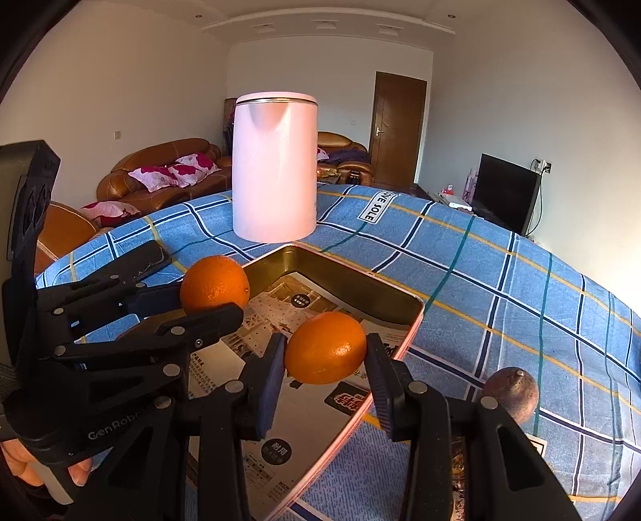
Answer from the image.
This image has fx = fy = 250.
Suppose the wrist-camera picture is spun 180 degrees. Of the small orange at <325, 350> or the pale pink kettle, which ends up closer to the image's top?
the small orange
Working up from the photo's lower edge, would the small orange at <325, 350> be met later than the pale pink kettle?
no
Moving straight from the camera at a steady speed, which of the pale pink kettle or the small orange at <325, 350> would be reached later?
the pale pink kettle
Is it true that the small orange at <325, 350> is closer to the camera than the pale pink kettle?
yes
